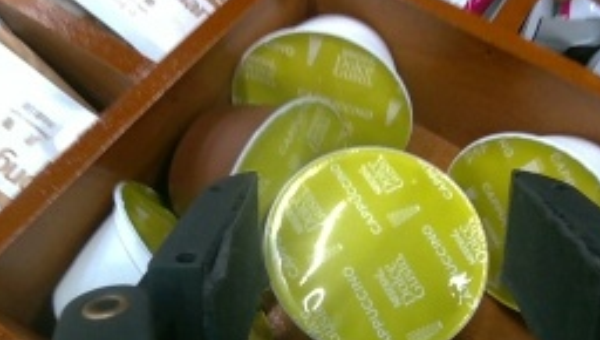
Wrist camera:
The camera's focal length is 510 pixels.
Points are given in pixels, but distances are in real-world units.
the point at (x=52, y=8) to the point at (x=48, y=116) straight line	0.028 meters
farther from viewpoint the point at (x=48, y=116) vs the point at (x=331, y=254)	the point at (x=48, y=116)
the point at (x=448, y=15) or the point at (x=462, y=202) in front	the point at (x=462, y=202)
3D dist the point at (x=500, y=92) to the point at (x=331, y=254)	0.073 meters
